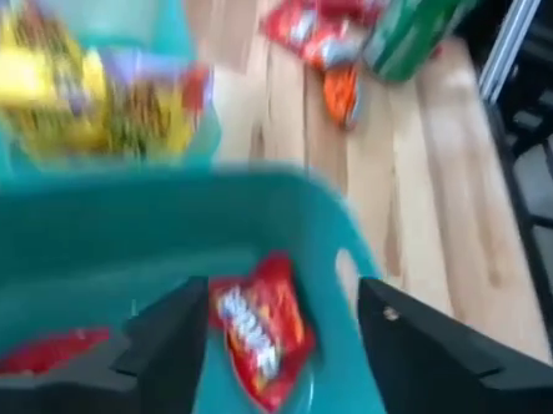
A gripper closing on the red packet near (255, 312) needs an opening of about 4.6 cm.
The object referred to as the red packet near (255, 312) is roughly 6.9 cm long.
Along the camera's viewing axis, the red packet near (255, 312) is 23.7 cm out.
